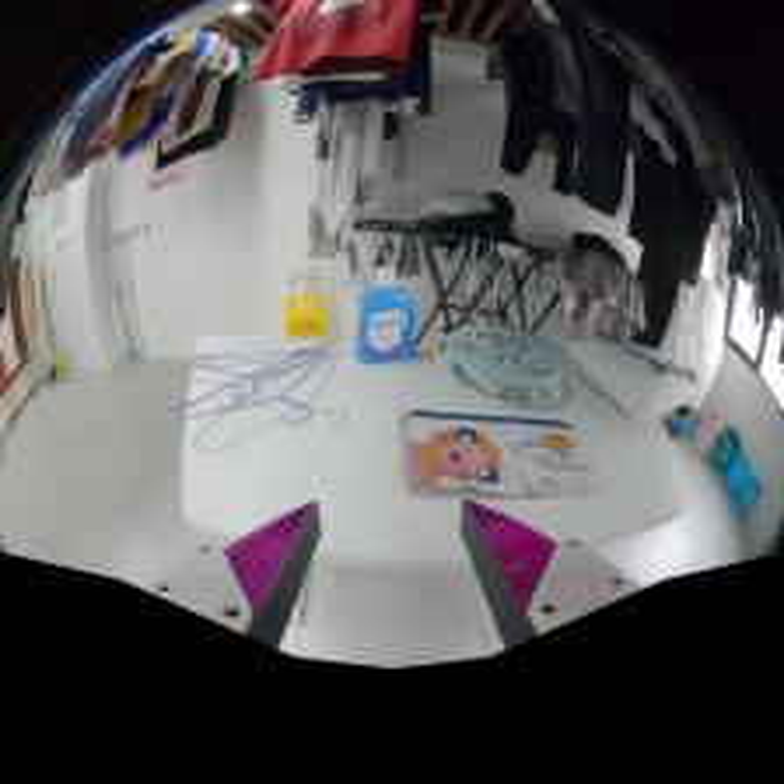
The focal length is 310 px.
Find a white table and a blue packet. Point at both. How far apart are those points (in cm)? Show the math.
White table: pixel (386, 474), depth ≈ 44.9 cm
Blue packet: pixel (386, 323), depth ≈ 70.7 cm
Gap in the image plane ≈ 28.2 cm
Depth gap = 70.7 − 44.9 = 25.8 cm
Straight-line distance = √(gap in the image plane² + depth gap²) = √(28.2² + 25.8²) = 38.2 cm
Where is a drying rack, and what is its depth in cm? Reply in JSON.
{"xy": [456, 292], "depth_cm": 174.5}
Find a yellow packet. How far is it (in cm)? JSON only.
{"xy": [306, 316], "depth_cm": 162.1}
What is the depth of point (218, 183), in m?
1.333
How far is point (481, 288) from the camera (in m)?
1.223
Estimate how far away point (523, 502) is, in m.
0.412
